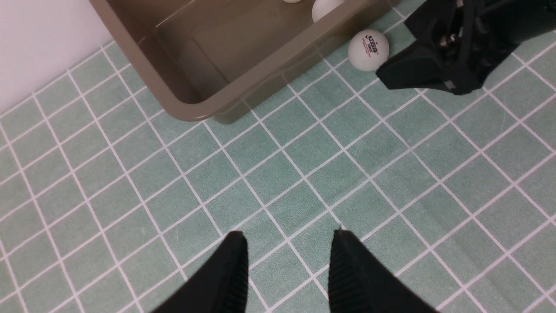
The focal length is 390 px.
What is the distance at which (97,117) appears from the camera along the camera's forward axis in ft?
1.449

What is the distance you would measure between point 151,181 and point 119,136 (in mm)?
68

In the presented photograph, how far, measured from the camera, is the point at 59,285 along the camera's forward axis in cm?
38.1

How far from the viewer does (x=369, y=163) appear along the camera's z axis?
0.376 m

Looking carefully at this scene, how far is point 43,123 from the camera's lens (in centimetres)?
44.9

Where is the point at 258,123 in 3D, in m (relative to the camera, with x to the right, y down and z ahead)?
(-0.022, -0.040, 0.409)

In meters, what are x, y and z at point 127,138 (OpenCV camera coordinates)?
(-0.164, -0.025, 0.426)

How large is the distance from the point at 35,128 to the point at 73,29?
120mm

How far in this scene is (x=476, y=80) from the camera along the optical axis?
0.242 meters

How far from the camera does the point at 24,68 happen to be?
0.443 metres

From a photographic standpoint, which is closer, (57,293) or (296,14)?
(57,293)

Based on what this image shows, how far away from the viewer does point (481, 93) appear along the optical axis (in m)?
0.385

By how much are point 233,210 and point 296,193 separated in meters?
0.064

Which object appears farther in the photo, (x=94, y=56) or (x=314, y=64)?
(x=94, y=56)

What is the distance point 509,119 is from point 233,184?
0.270 meters

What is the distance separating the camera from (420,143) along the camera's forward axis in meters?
0.376

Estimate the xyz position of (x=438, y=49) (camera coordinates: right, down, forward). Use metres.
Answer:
(0.105, -0.074, 0.261)

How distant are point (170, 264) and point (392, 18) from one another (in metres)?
0.344

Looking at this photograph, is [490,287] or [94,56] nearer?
[490,287]

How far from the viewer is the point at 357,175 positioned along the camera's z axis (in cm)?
37.4

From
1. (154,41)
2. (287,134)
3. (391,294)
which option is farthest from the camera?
(154,41)

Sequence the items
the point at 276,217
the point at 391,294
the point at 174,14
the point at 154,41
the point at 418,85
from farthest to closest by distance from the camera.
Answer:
the point at 174,14, the point at 154,41, the point at 276,217, the point at 418,85, the point at 391,294

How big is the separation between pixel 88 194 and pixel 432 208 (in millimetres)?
341
